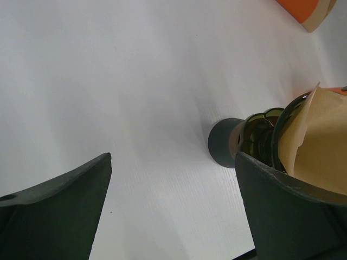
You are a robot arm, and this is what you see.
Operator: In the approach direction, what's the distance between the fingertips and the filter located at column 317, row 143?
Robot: Roughly 4.0cm
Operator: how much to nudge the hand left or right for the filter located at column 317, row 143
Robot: Right: 14.2cm
